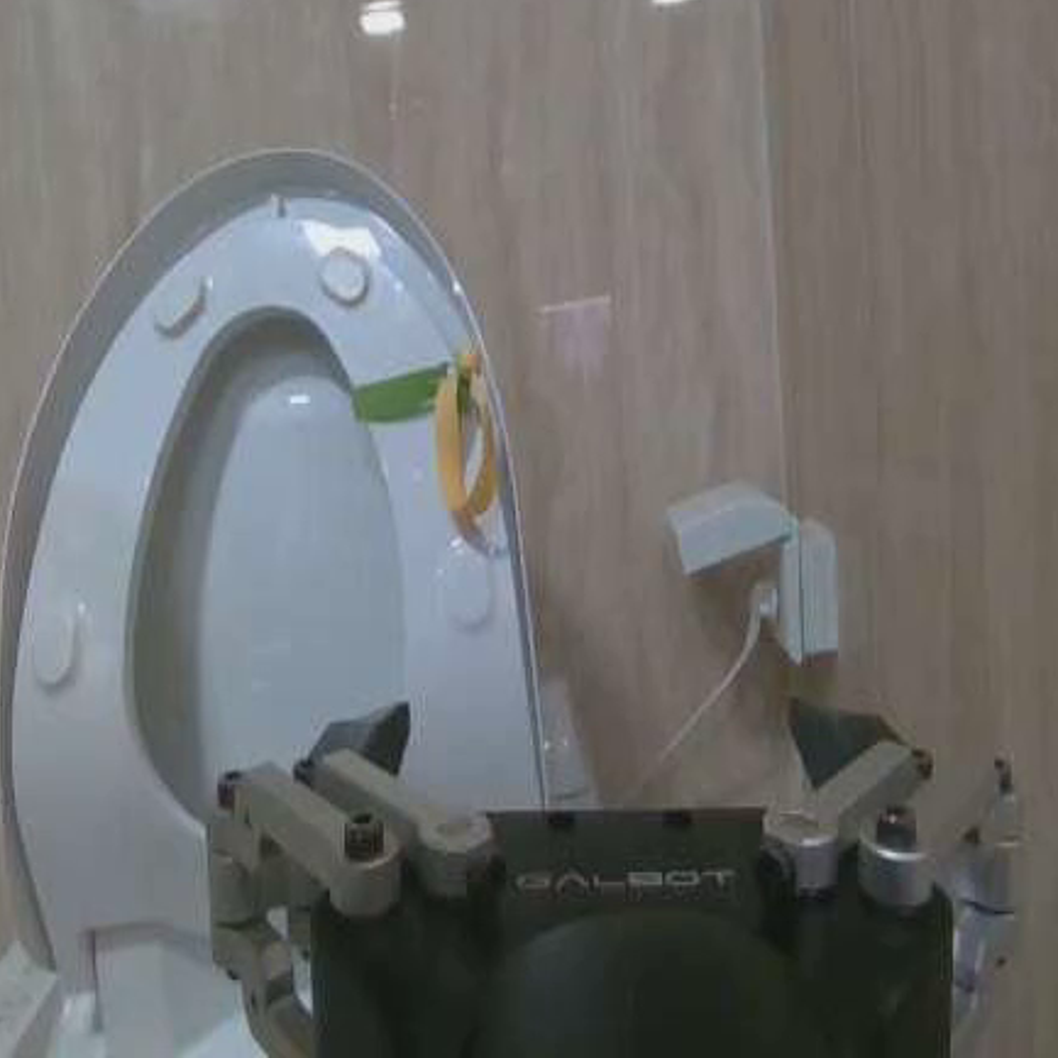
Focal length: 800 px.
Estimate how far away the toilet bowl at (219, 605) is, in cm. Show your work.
True size ≈ 37.9 cm
Opposite edges: (0, 624), (524, 580)
Apparent size = √((524 − 0)² + (624 − 580)²) = 526 px
Distance = focal length × true size / apparent size = 800 × 37.9 / 526 = 57.6 cm
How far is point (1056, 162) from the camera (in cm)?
43.3
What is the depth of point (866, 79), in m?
0.66
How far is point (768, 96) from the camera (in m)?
0.90
